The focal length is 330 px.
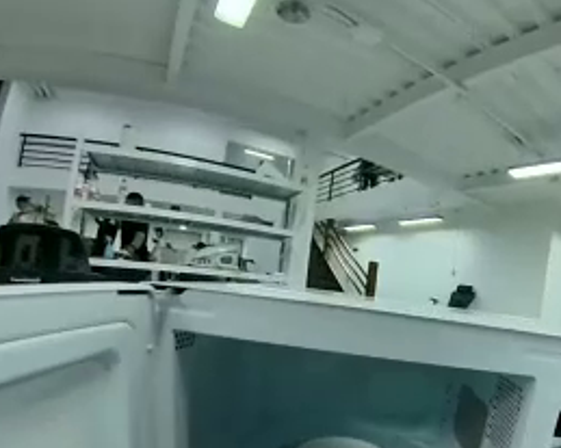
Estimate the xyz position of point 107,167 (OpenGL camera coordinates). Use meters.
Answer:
(-1.492, 0.533, -2.921)

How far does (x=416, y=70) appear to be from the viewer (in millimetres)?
2687

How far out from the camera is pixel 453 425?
1.051 ft

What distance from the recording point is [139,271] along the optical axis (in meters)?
2.874

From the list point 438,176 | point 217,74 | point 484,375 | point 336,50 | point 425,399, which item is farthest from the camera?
point 438,176

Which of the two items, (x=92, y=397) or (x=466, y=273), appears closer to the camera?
(x=92, y=397)

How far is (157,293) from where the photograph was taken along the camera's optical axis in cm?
24.7

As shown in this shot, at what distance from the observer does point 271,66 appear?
3.128 m

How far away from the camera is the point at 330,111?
12.273 feet

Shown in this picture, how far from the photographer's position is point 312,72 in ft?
10.179

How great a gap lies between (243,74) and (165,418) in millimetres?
3490

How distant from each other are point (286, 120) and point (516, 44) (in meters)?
2.307

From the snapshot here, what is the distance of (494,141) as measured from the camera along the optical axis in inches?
127.69

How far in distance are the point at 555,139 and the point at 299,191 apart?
275.8 centimetres

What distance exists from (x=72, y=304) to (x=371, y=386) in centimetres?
41.9

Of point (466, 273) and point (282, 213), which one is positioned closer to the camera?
point (282, 213)

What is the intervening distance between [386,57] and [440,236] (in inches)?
136.58

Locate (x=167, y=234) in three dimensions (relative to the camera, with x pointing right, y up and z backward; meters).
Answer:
(-1.082, -0.076, -3.271)

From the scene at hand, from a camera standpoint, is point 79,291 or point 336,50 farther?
point 336,50

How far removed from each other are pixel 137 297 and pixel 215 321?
57mm

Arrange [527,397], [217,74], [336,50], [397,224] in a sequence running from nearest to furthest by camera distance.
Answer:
[527,397] → [336,50] → [217,74] → [397,224]

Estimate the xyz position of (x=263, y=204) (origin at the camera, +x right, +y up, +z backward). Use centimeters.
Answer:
(-18.5, 20.8, -366.3)

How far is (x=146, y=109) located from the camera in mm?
4614
